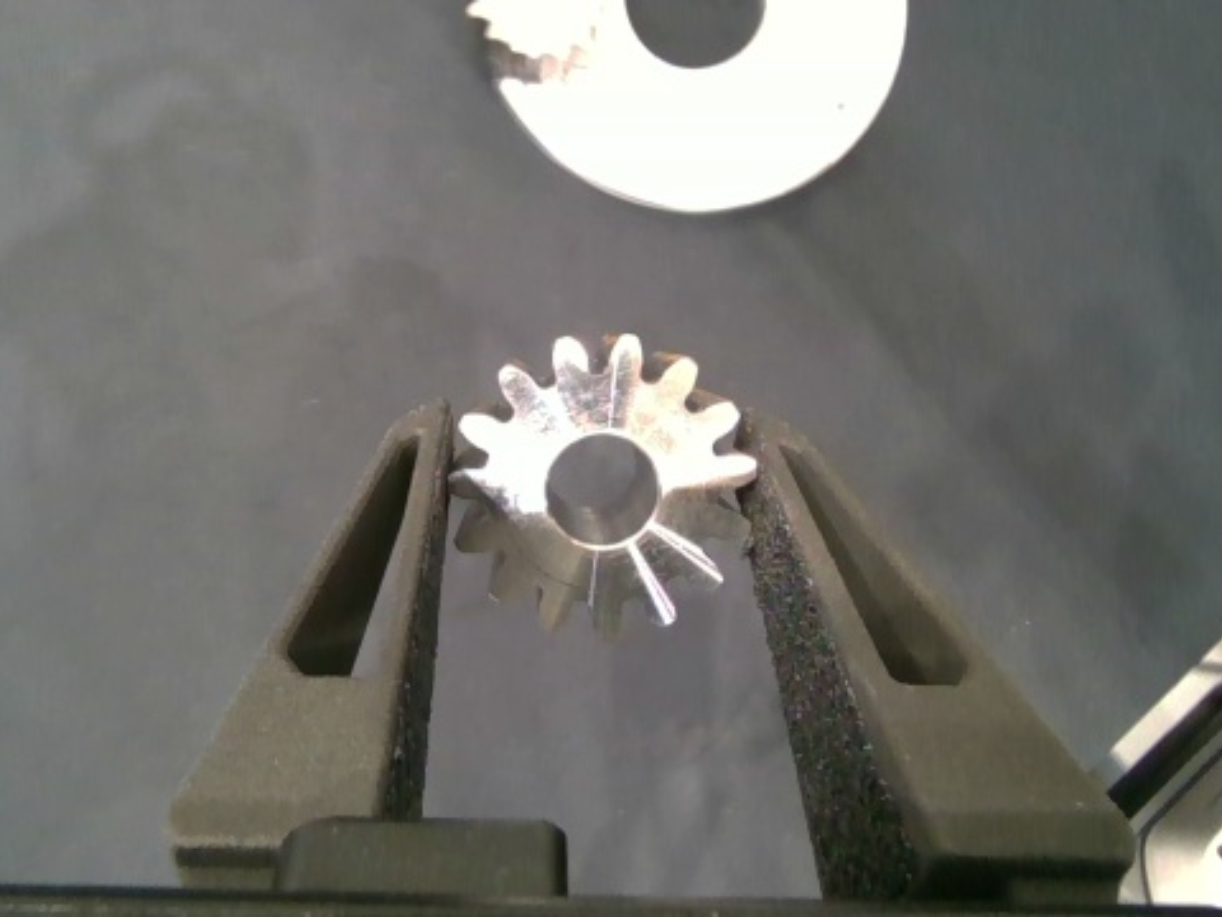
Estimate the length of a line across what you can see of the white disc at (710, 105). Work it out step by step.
Actual size: about 12.1 cm
Edge pixels: (510, 105), (879, 105)
Apparent size = 879 - 510 = 369 px
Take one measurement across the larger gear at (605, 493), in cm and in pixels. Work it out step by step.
Actual size: about 3.5 cm
Edge pixels: (600, 366), (611, 628)
Apparent size = sqrt((611 - 600)^2 + (628 - 366)^2) = 262 px
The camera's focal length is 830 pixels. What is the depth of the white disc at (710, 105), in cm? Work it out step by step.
Distance from the camera = focal length * actual size / apparent size = 830 * 12.1 / 369 = 27.2 cm
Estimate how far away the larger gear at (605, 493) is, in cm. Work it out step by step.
Distance from the camera = focal length * actual size / apparent size = 830 * 3.5 / 262 = 11.1 cm
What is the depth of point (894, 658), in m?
0.088
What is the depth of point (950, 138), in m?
0.280
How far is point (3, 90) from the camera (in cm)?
26.2
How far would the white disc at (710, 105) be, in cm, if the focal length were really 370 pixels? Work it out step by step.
Distance from the camera = focal length * actual size / apparent size = 370 * 12.1 / 369 = 12.1 cm
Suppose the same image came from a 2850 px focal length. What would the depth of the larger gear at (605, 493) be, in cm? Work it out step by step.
Distance from the camera = focal length * actual size / apparent size = 2850 * 3.5 / 262 = 38.1 cm
